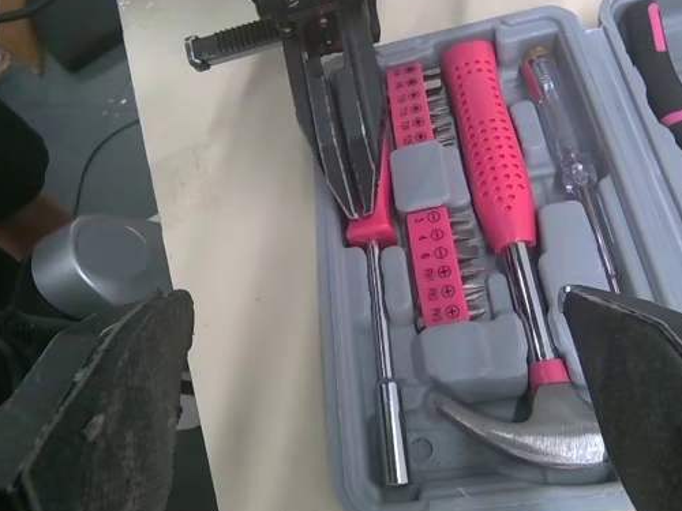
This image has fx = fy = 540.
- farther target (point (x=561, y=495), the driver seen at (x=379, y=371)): the driver seen at (x=379, y=371)
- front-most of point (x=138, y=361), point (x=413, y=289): point (x=138, y=361)
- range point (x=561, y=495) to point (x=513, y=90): 16.1 centimeters
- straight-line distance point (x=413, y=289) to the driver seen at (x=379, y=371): 3.3 centimeters
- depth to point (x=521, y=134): 21.5 centimeters
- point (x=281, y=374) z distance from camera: 22.0 centimeters
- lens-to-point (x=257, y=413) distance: 21.6 centimeters
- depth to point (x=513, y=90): 23.0 centimeters
